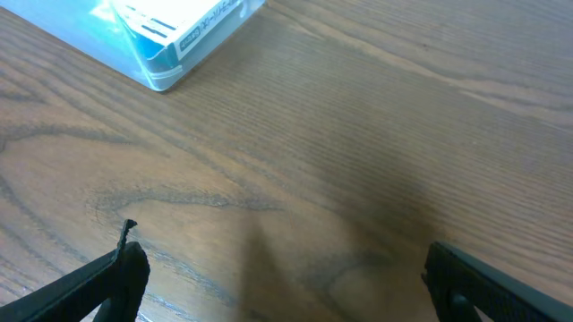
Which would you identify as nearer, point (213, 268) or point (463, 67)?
point (213, 268)

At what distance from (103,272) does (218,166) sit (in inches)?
5.30

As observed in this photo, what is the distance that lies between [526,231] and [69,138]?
335mm

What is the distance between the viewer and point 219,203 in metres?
0.193

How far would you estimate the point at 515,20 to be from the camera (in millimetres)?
343

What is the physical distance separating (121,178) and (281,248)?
0.116 metres

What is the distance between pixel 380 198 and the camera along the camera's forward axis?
20.8 cm

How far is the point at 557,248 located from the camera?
0.204 metres

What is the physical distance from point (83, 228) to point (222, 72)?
156 mm

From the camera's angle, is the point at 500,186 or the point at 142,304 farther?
the point at 500,186

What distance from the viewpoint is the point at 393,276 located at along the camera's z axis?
18.2cm

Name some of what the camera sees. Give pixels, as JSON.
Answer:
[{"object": "box", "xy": [170, 40]}]

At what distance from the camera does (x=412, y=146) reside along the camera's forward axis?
234 millimetres

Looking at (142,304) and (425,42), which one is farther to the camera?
(425,42)

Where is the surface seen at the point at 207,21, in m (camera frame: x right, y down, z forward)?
(-0.063, -0.114, 0.238)

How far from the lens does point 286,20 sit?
0.295 m

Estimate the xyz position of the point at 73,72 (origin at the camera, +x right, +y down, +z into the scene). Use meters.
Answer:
(-0.170, -0.070, 0.233)

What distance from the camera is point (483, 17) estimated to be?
0.339 meters
